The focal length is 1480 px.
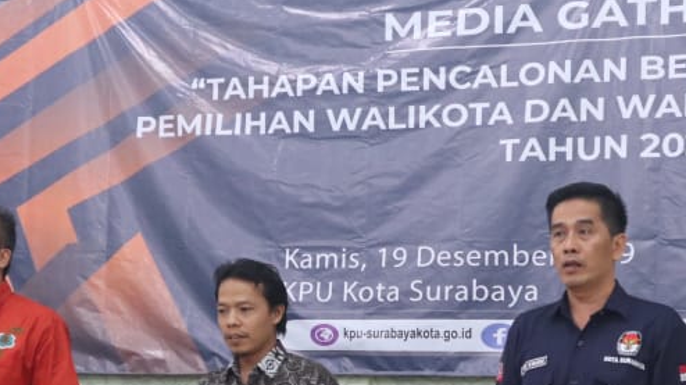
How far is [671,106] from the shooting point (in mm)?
4132

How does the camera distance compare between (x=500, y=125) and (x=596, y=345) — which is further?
(x=500, y=125)

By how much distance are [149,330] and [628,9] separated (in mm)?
1712

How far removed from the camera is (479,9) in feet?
14.3

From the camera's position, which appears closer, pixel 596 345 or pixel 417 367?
pixel 596 345

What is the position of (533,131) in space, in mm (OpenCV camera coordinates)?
(545, -174, 4234)

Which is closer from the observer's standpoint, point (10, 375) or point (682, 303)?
point (10, 375)

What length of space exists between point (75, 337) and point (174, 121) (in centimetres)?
74

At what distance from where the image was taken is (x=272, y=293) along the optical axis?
10.8 feet

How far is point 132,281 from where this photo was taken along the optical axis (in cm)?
455

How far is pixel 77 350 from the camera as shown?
15.1 ft

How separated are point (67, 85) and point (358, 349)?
1.27m

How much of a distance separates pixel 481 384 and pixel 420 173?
0.64m

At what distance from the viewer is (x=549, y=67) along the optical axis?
14.0ft

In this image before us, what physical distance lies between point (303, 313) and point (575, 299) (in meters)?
1.47

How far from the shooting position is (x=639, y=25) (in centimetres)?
420

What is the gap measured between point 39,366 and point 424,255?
4.20ft

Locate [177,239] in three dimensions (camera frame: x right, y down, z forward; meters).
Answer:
(-0.50, 0.14, 4.52)

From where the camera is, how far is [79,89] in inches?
185

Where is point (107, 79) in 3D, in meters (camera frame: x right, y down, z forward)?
(-0.73, -0.35, 4.67)

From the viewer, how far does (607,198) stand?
9.83 ft
